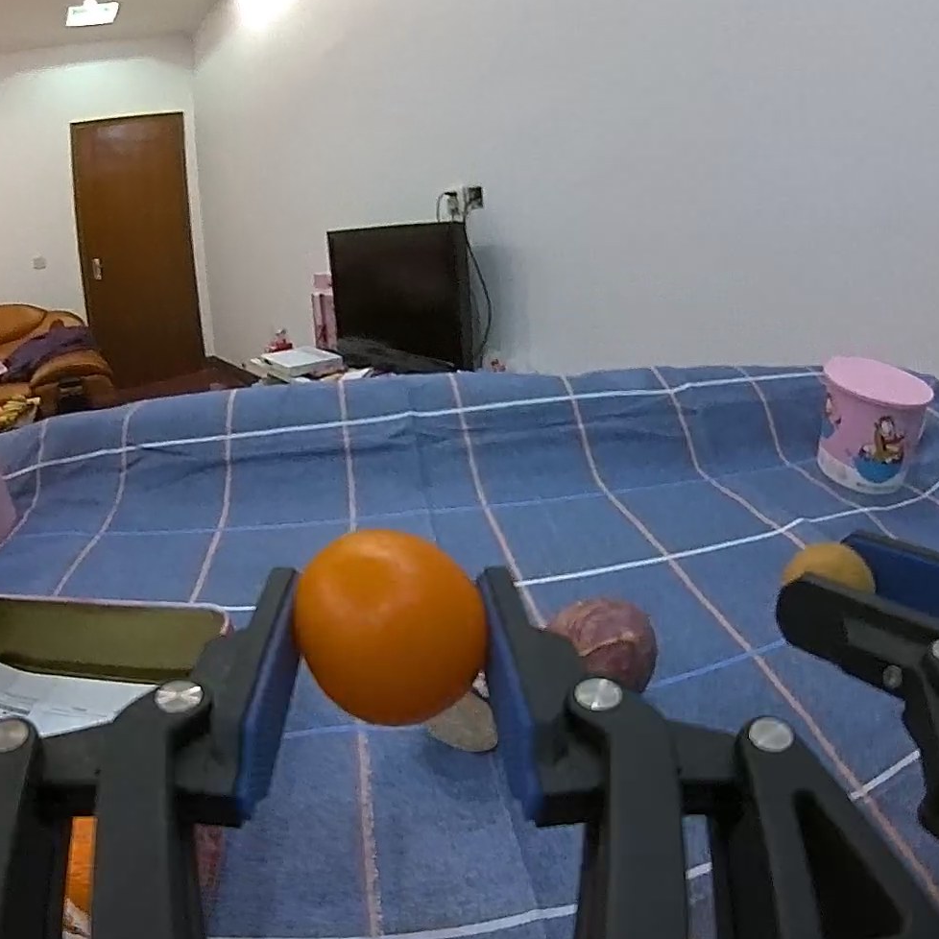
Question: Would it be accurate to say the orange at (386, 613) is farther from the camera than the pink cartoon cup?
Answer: no

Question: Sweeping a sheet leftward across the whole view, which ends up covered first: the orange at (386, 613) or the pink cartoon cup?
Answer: the pink cartoon cup

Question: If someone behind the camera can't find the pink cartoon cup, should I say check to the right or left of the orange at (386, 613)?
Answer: right

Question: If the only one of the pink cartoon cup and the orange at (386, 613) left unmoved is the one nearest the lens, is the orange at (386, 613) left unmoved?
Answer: yes

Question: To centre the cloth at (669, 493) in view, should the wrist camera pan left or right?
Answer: right

